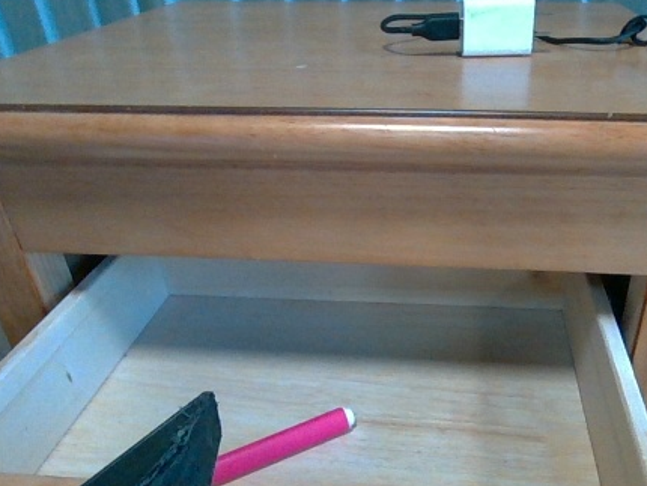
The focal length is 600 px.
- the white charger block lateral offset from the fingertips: right: 50mm
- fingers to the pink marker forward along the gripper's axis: 209mm
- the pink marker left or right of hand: left
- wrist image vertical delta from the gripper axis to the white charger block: up: 18mm
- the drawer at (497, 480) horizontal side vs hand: right
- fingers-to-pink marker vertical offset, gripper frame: down: 207mm
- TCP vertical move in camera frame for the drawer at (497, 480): down
